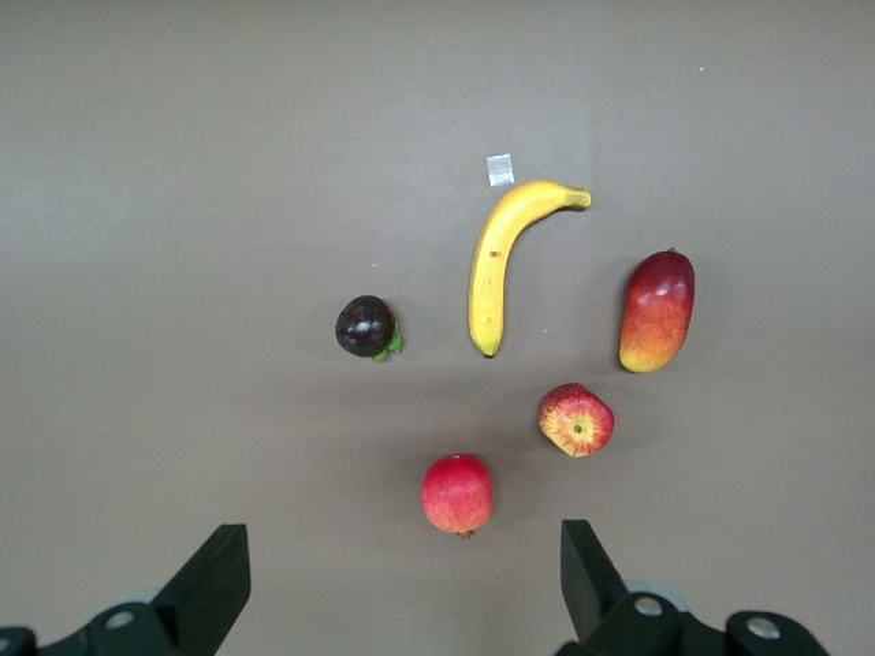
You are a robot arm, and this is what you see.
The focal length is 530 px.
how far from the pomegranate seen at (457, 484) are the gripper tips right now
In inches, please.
approximately 14.6 inches
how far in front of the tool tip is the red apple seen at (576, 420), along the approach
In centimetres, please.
approximately 33.9 centimetres
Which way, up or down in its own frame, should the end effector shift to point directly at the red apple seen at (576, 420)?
down
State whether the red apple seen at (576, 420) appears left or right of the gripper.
right
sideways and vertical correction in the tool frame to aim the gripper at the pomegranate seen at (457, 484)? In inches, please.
right: 1.0 inches; down: 4.6 inches
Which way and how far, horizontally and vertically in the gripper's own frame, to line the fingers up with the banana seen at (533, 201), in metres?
right: 0.096 metres; up: 0.157 metres
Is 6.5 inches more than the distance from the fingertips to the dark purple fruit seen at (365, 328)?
no
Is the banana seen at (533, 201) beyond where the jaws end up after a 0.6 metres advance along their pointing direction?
no
